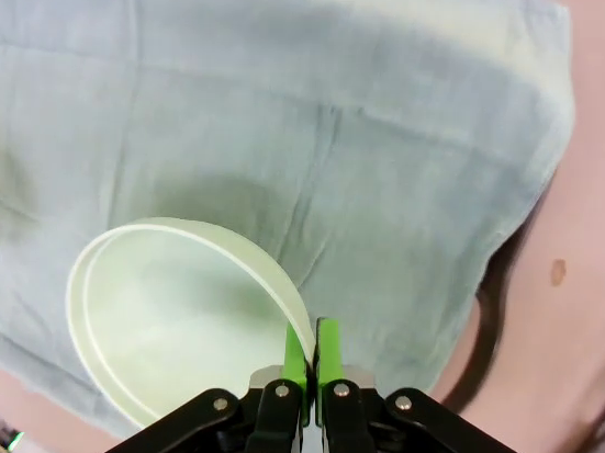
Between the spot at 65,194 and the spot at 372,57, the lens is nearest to the spot at 372,57.
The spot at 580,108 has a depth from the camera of 16.0 centimeters.
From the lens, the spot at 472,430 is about 8.6 centimeters away.
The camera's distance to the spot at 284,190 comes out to 18.7 centimeters.
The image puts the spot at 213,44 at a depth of 16.8 centimeters.
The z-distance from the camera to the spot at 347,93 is 16.5 centimeters.
